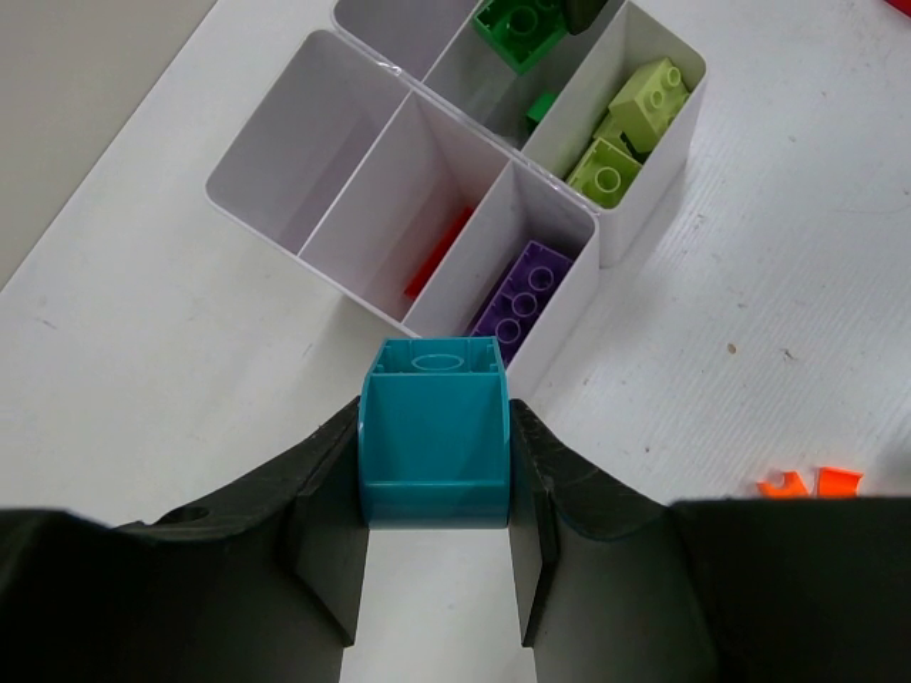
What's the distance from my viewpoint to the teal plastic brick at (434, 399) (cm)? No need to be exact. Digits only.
12
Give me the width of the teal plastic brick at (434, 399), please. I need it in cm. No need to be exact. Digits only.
3
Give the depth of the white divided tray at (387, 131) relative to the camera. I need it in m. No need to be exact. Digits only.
0.25
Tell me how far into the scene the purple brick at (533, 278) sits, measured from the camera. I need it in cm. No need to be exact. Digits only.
29
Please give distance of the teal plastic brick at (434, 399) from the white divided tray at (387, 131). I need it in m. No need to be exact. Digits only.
0.17
